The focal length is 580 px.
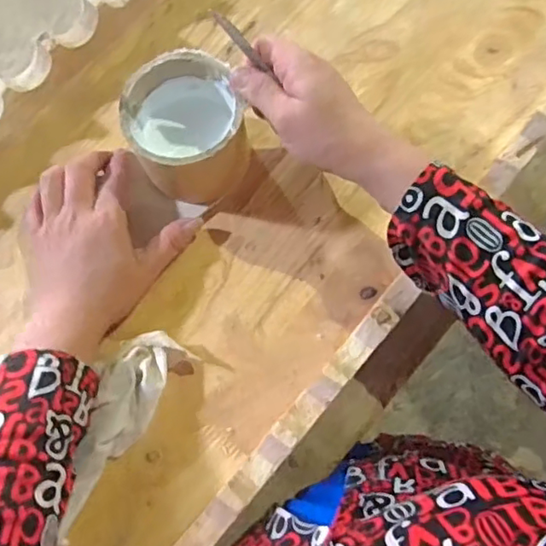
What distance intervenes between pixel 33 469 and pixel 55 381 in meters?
0.06

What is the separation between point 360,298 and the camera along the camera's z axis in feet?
1.47

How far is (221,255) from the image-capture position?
45.7 centimetres

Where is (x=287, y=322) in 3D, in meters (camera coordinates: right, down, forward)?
(0.012, 0.036, 0.441)

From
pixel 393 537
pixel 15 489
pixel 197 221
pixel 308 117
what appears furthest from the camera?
pixel 197 221

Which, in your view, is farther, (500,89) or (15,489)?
(500,89)

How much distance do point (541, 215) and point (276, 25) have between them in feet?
0.91

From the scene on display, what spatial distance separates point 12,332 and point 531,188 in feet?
1.42

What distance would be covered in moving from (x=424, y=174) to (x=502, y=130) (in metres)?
0.15

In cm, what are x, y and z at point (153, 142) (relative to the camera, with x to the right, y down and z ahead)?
(-9.0, -10.1, 44.7)

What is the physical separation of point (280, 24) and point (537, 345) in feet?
1.12

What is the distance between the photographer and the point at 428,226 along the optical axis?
1.196 ft

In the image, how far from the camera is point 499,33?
0.49m

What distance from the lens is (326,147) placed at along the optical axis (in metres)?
0.37

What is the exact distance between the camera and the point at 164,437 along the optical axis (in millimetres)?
425

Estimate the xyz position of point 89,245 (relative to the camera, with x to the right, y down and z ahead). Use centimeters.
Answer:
(-12.8, -2.1, 41.3)

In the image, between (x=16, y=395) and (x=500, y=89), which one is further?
(x=500, y=89)

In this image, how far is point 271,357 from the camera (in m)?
0.43

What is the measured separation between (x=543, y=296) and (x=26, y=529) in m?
0.32

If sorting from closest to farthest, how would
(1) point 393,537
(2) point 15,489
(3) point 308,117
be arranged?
(1) point 393,537
(2) point 15,489
(3) point 308,117

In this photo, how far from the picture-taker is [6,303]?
17.89 inches

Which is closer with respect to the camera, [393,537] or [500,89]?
[393,537]

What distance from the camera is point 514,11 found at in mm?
497
